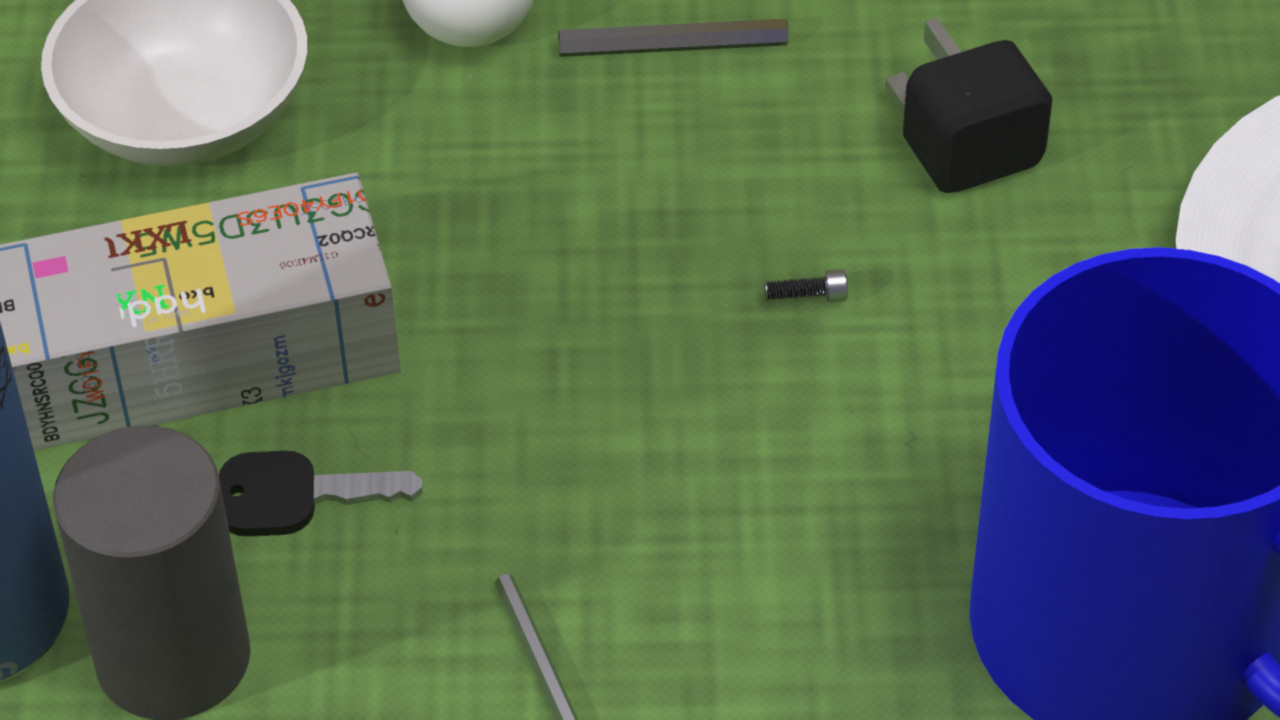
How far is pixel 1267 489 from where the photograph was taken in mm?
835

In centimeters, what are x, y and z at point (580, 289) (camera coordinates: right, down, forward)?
(-1.7, -2.0, 92.4)

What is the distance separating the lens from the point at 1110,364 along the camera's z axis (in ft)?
2.713

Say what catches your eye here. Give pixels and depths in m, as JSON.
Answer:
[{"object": "key", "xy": [297, 490], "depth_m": 0.874}]

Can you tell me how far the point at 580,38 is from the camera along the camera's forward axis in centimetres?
98.0

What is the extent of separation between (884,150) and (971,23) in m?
0.062

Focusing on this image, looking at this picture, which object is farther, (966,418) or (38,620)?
(966,418)

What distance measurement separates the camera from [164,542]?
0.776 metres

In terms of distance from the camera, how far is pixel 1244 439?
0.832 meters

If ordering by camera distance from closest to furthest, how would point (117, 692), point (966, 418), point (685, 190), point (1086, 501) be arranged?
point (1086, 501) → point (117, 692) → point (966, 418) → point (685, 190)

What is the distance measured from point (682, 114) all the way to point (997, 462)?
8.86 inches

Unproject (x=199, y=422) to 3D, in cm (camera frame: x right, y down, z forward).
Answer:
(-12.4, 1.8, 89.4)

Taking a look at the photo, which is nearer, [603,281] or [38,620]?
[38,620]

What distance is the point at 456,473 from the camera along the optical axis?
0.881 meters

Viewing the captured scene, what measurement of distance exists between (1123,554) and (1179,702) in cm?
6.3

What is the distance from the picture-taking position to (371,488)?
34.42 inches

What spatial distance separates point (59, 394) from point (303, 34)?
0.147m

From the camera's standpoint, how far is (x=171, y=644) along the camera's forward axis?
0.805 metres
